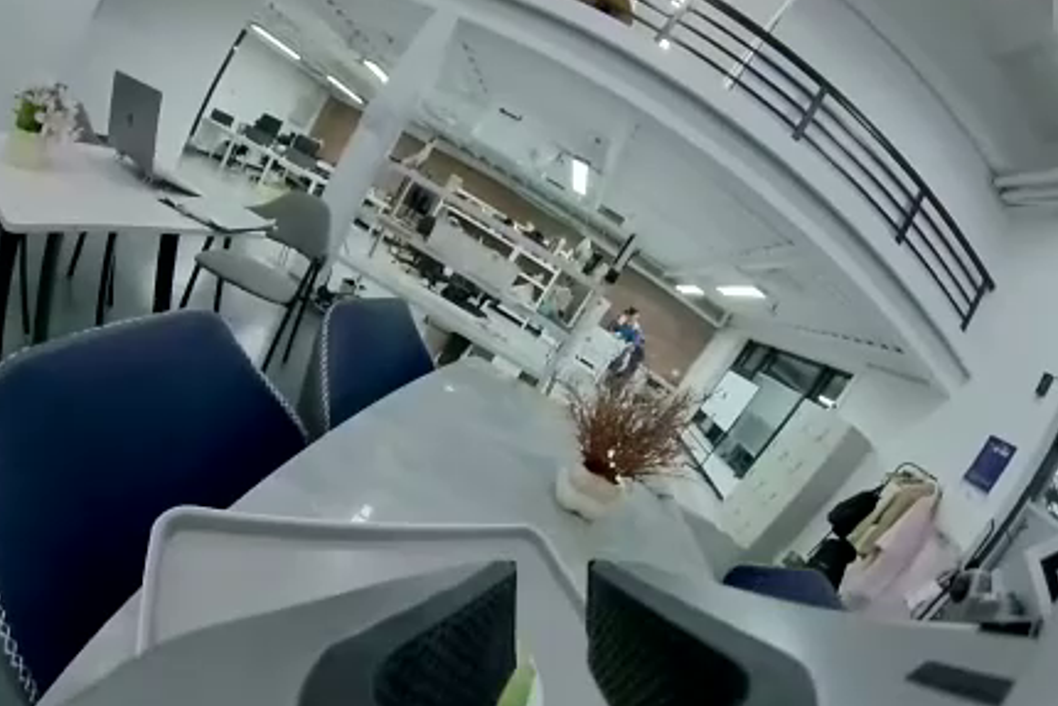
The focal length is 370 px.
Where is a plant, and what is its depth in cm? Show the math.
Pixel: (631, 426)
Opposite edges: (574, 425), (679, 441)
Size in the image = √((679 − 574)² + (441 − 425)²) = 106 px
Real size ≈ 15.7 cm
Depth = focal length × real size ÷ size in the image = 370 × 15.7 ÷ 106 = 54.8 cm
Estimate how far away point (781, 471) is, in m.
3.82
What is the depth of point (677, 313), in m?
5.55
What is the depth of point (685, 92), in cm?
208.2
